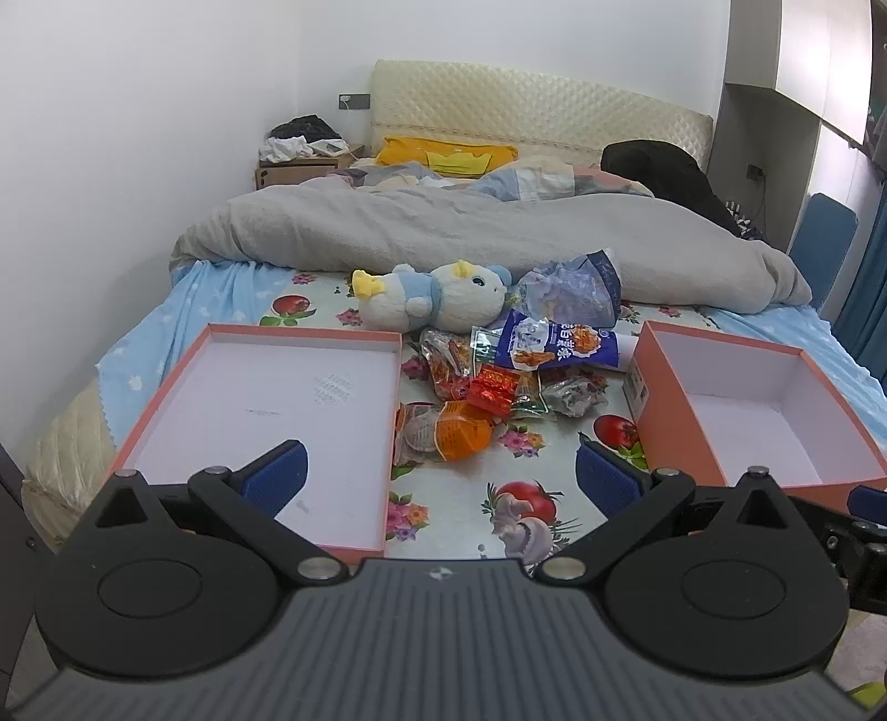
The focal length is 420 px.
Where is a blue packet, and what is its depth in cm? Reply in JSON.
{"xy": [531, 344], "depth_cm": 60.0}
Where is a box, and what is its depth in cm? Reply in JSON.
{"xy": [248, 389], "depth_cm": 51.6}
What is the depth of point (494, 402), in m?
0.499
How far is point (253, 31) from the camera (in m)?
1.285
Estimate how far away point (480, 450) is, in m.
0.427
